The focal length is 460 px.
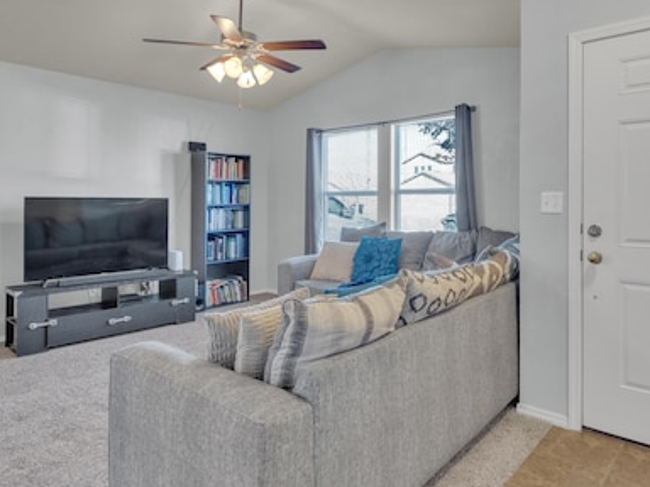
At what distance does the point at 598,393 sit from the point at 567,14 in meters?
2.00

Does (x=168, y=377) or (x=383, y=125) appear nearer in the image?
(x=168, y=377)

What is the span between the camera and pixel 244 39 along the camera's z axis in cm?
295

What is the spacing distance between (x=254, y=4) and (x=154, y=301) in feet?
9.45

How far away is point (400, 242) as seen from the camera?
4.33 m

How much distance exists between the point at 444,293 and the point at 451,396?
450 mm

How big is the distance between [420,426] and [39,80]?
441 centimetres

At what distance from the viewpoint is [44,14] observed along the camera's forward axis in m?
3.50

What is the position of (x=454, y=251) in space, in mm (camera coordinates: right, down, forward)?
(1161, 54, 4038)

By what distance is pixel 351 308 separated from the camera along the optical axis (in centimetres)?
162

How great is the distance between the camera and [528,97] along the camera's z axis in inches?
96.8

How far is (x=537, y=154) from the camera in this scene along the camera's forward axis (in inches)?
97.0

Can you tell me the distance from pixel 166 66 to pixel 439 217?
123 inches

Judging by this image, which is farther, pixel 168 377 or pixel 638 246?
pixel 638 246

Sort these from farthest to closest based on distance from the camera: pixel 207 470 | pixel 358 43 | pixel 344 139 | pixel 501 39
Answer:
pixel 344 139, pixel 358 43, pixel 501 39, pixel 207 470

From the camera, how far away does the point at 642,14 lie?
205 centimetres

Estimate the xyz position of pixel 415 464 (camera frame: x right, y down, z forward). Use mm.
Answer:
(361, 847, 1855)

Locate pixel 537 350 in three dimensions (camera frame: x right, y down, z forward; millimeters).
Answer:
(1195, 590, 2555)

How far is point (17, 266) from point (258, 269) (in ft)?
8.42

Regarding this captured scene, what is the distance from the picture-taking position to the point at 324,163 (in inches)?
224

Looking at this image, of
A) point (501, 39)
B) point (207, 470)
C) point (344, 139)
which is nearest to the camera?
point (207, 470)

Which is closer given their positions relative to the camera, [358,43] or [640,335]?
[640,335]

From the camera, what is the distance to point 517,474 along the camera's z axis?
6.82 ft
